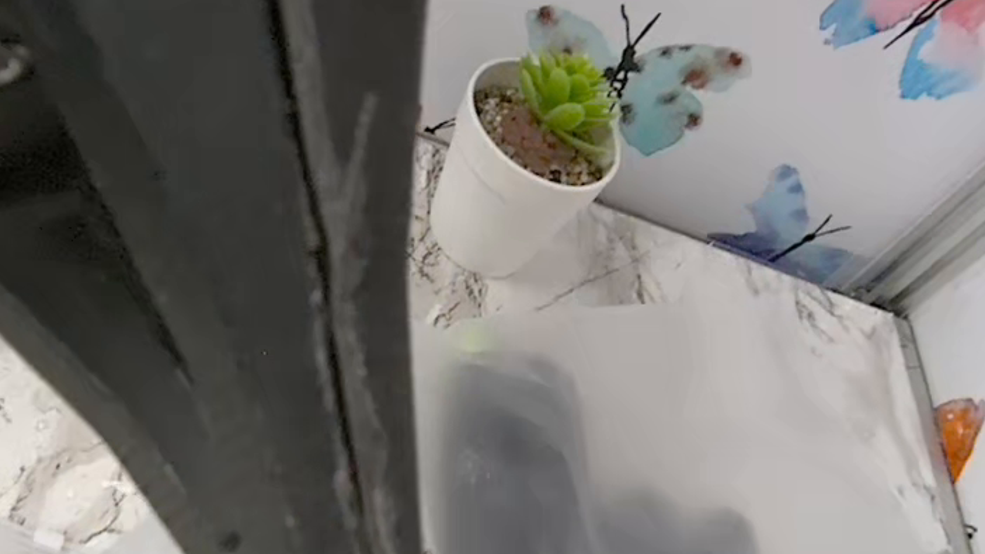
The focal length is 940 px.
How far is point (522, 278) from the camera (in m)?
0.570
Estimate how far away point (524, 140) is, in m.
0.503
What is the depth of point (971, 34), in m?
0.575
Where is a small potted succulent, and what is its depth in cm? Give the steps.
Location: (531, 163)
Edge pixels: (501, 274), (560, 52)
Apparent span = sqrt((560 - 501)**2 + (274 - 52)**2) = 230 px
True span ~ 11.9 cm
Distance from the camera = focal length * true span / apparent span = 940 * 11.9 / 230 = 48.6 cm
